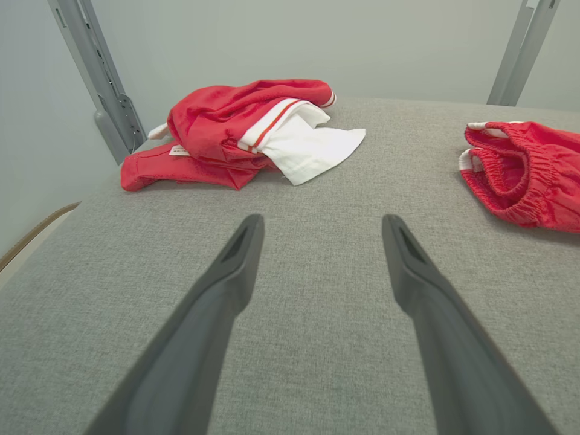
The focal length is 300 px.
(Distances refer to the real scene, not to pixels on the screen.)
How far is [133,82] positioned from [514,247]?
941 millimetres

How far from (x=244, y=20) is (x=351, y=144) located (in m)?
0.541

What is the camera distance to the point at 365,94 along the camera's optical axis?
0.729 metres

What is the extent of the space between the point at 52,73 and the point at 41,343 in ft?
2.076

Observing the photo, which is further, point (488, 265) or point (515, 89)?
point (515, 89)

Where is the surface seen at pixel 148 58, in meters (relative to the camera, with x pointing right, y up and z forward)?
(-0.363, 0.409, 0.767)

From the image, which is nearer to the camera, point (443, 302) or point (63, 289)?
point (443, 302)

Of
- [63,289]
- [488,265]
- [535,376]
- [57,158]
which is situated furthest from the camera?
[57,158]

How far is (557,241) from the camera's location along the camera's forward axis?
0.210 m

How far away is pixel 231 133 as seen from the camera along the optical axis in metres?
0.248

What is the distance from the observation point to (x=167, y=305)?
0.682ft

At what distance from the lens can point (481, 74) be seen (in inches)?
25.38

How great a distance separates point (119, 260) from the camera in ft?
0.787

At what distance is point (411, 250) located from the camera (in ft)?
0.287

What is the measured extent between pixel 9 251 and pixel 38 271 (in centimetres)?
39.7

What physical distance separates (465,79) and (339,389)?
761mm

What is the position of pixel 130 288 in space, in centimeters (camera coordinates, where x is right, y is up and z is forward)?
(-11.4, -5.1, 22.0)

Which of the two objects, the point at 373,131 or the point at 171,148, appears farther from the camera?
the point at 373,131

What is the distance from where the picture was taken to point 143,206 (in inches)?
11.14

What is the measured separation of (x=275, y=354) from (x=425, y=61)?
72.6cm

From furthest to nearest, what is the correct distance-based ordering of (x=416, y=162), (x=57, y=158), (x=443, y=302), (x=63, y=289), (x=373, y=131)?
(x=57, y=158) > (x=373, y=131) > (x=416, y=162) > (x=63, y=289) > (x=443, y=302)

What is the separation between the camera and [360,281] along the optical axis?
20.5cm

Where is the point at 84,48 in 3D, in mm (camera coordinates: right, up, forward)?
(-468, 385, 678)
